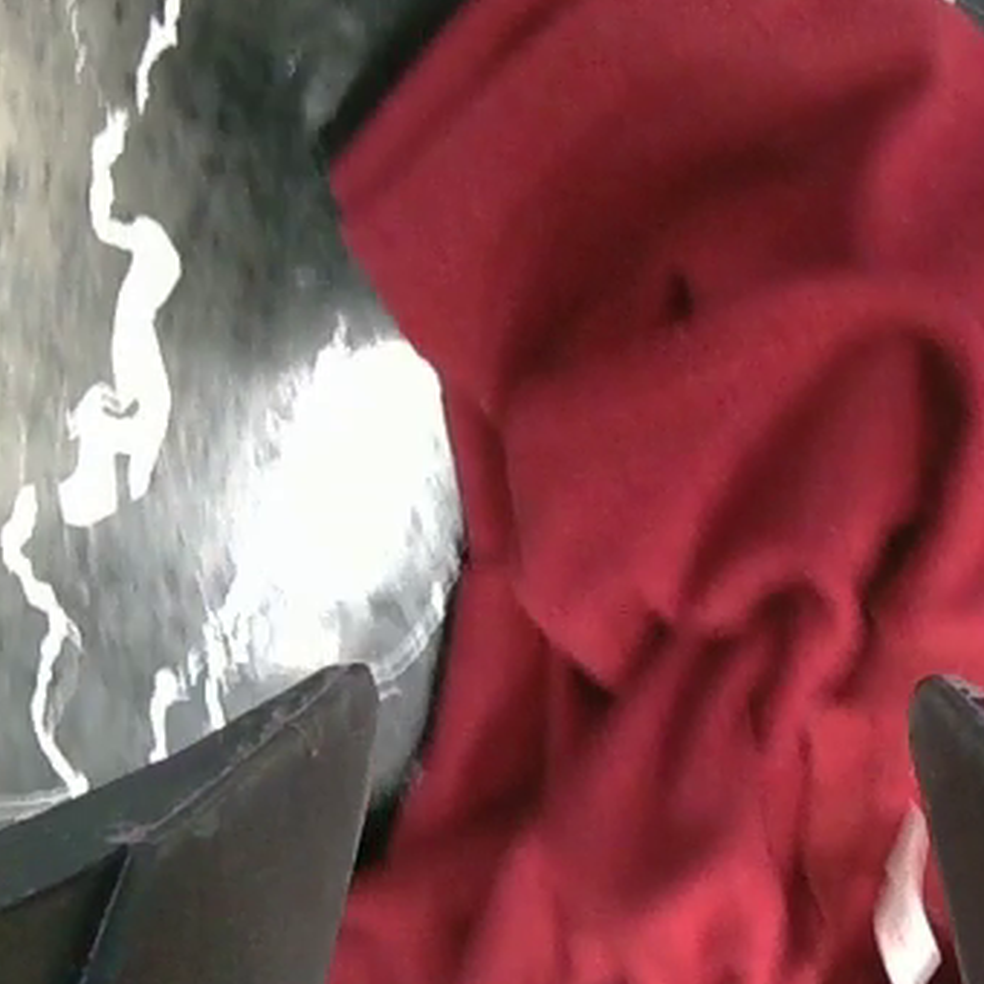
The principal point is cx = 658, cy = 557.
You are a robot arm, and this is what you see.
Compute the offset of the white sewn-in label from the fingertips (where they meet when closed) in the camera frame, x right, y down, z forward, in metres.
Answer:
(0.058, 0.068, 0.103)
